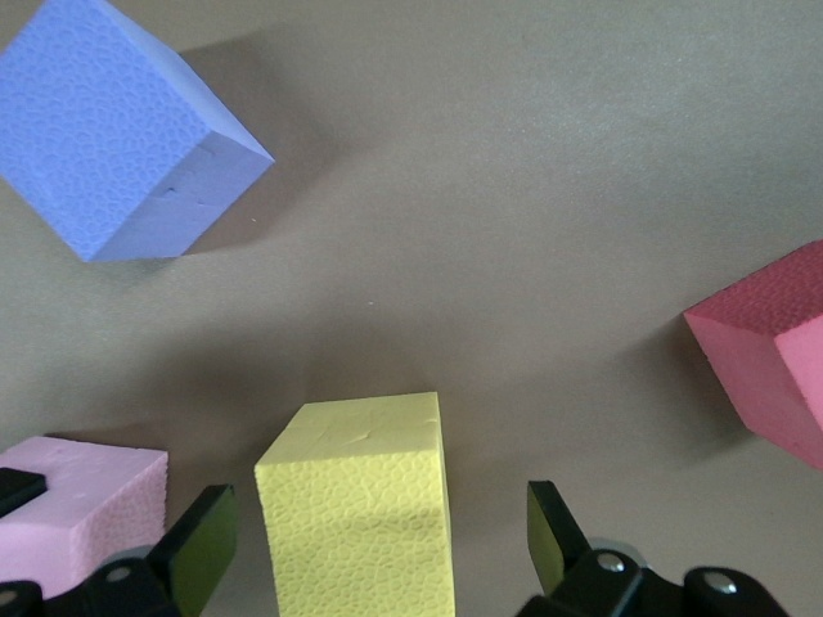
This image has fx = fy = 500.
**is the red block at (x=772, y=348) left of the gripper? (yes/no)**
no

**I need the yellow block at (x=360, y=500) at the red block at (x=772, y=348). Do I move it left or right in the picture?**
right

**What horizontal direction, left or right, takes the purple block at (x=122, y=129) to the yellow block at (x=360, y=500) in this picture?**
right

